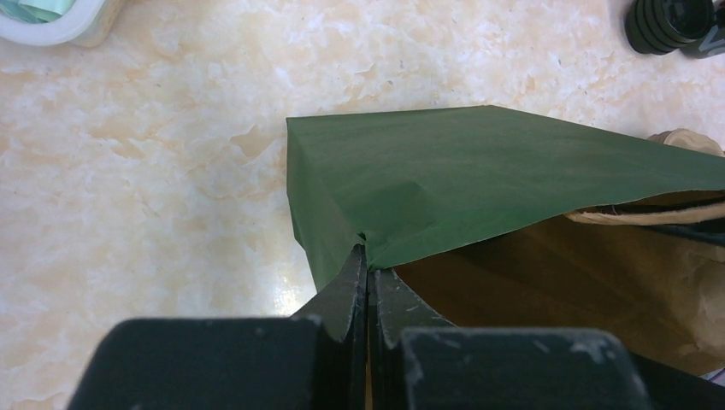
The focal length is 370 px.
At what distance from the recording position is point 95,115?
1.111 feet

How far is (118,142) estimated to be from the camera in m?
0.343

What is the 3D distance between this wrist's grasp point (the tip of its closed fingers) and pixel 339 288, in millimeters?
52

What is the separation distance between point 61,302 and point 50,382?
0.229 ft

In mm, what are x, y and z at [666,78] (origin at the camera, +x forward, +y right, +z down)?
(533, 435, -186)

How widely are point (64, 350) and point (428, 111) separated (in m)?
0.420

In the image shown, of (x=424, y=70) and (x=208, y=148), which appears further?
(x=424, y=70)

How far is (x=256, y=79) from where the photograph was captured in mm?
378

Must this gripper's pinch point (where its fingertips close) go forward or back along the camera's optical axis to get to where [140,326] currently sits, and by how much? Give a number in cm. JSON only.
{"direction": "back", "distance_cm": 11.6}

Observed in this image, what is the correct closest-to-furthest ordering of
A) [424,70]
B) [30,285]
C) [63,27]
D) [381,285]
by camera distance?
1. [381,285]
2. [63,27]
3. [30,285]
4. [424,70]

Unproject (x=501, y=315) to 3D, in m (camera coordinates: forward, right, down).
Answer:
(0.272, 0.098, 0.082)

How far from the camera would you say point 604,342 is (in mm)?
32

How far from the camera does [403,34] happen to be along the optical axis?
0.424 meters

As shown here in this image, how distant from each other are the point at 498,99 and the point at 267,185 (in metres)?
0.296

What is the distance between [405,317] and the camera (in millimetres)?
78

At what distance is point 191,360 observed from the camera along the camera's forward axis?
0.103 feet

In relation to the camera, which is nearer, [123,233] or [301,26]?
[123,233]

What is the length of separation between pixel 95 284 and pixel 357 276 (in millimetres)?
341

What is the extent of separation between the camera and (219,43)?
369mm

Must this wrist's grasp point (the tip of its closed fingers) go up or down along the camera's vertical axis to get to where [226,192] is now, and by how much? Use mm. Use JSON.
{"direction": "up", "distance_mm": 32}

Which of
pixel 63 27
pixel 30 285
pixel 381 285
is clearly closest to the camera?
pixel 381 285

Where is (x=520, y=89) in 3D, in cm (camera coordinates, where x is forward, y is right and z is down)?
(46.5, 19.2, -14.7)

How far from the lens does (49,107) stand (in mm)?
329

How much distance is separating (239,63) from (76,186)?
0.190 m

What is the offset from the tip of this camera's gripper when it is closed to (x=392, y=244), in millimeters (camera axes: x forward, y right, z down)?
(-26, 8, -6)

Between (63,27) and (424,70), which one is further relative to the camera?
(424,70)

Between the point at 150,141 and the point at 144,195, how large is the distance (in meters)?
0.052
